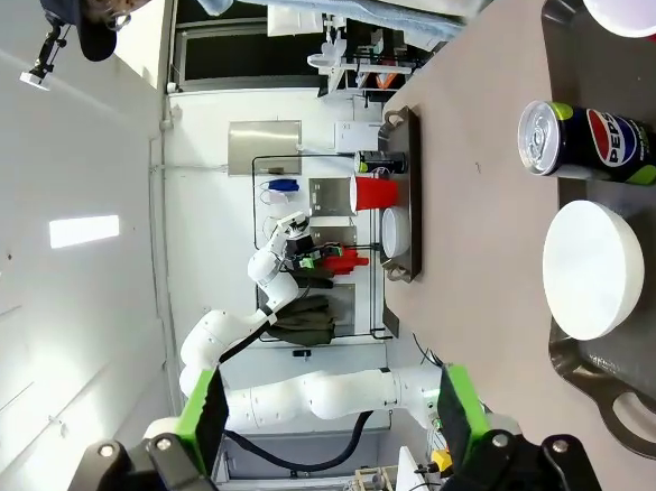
1. I'd like to know which is nearer the camera: point (127, 193) or point (321, 103).
point (127, 193)
2. When you look at this photo, can you tell me which of the two, point (358, 129) or point (425, 298), is positioned farther away from the camera that took it?
point (358, 129)
3. Can you tell me which is farther away, point (287, 481) or point (19, 43)?
point (287, 481)
4. Depth to point (617, 221), please. Use m.
0.25 meters
5. Work out how far point (617, 221) is from point (127, 193). Use m.
3.94 meters
